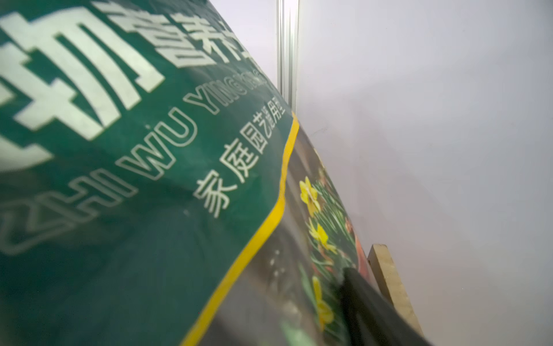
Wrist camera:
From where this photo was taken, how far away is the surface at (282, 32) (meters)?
0.370

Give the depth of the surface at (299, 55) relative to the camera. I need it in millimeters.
369

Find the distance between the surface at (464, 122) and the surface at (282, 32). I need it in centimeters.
31.9

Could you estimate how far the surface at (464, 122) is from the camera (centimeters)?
18.6

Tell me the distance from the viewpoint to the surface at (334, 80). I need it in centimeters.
30.2

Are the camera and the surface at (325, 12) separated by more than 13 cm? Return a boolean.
true

